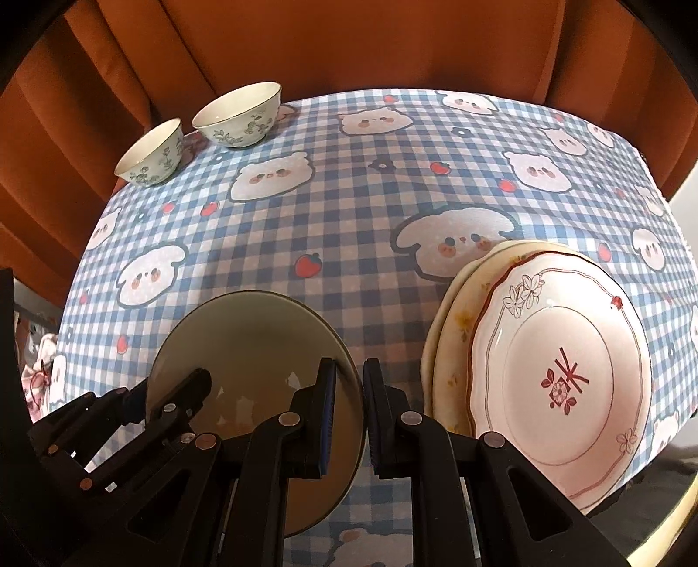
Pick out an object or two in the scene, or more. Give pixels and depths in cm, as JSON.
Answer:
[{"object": "olive glazed bowl", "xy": [243, 349], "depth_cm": 14.5}, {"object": "stacked floral plates", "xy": [562, 371], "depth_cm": 13.7}]

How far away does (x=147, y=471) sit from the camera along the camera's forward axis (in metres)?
0.07

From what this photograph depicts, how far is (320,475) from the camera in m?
0.07

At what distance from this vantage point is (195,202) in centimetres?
27.9

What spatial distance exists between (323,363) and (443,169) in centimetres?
24.9

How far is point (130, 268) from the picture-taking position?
25.1cm

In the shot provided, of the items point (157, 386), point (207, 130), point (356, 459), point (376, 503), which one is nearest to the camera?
point (356, 459)

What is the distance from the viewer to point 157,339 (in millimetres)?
208

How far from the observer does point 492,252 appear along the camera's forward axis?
0.545 feet

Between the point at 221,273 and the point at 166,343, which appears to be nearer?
the point at 166,343

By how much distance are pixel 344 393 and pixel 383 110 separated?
0.39 meters

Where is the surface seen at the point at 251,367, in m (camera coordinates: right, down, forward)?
(-0.056, 0.039, 0.145)

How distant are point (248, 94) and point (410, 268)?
1.125 ft

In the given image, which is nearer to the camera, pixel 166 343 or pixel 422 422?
pixel 422 422

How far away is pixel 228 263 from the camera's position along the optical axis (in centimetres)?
23.2

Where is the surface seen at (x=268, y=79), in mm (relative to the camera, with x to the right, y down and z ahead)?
(-129, -360, 315)

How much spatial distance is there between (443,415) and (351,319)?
0.10m

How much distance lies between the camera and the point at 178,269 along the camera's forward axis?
0.780 feet
